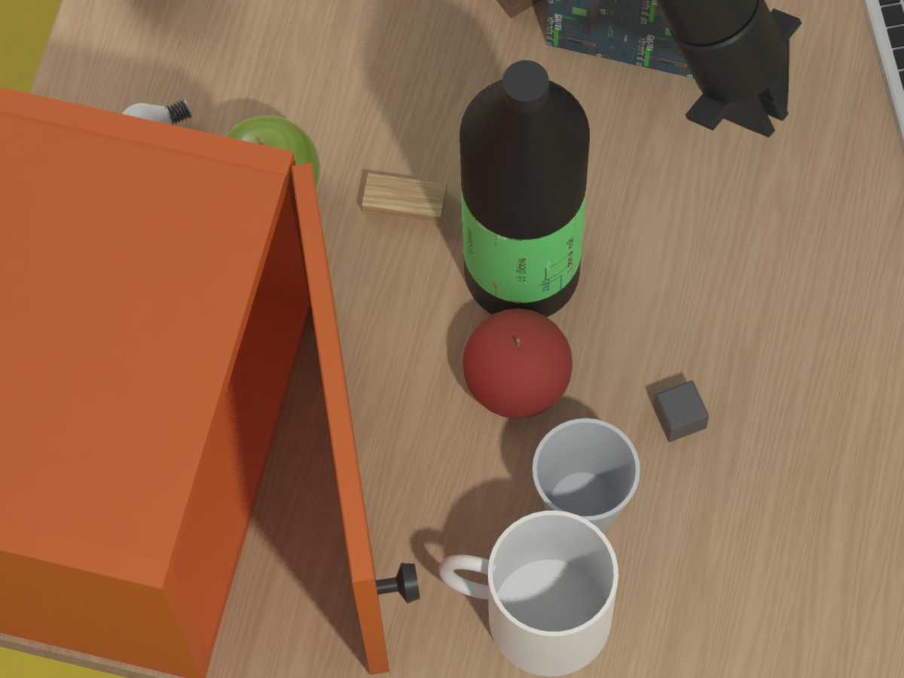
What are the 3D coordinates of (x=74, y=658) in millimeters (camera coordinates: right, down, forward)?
(-272, 230, 1839)

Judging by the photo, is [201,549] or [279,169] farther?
[201,549]

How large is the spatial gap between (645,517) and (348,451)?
320mm

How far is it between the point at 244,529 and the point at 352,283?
21.2cm

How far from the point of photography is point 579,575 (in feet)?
6.049

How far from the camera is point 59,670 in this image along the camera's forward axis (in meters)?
2.459

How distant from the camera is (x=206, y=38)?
79.26 inches

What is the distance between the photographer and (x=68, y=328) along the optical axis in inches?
65.41

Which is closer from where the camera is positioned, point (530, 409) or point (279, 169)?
point (279, 169)

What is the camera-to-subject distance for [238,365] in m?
1.893

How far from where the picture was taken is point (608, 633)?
1.818 m

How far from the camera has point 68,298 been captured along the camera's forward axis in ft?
5.476

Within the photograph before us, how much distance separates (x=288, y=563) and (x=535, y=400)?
0.706 feet

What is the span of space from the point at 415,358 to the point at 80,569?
394 mm

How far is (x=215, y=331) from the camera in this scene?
1.659 metres

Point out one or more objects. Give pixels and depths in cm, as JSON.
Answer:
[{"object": "bottle", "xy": [523, 191], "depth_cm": 170.3}, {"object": "mug", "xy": [545, 591], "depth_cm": 184.0}]

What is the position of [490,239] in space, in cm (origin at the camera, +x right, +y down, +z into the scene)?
(2.7, -7.0, 179.2)

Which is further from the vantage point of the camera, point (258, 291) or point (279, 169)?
point (258, 291)
